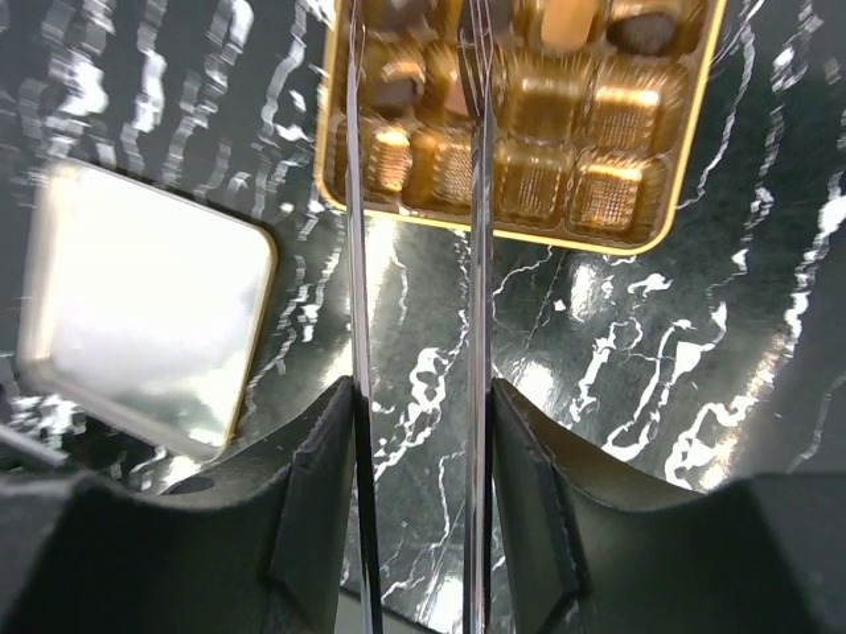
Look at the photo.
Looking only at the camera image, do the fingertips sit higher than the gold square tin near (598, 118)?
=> No.
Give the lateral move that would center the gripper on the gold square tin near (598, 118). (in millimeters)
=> It comes to 96 mm to the right.
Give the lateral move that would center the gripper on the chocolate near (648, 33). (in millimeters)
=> It comes to 111 mm to the right.
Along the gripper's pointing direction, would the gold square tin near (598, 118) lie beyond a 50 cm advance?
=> No
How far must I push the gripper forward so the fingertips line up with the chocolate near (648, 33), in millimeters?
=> 191 mm in the pointing direction.
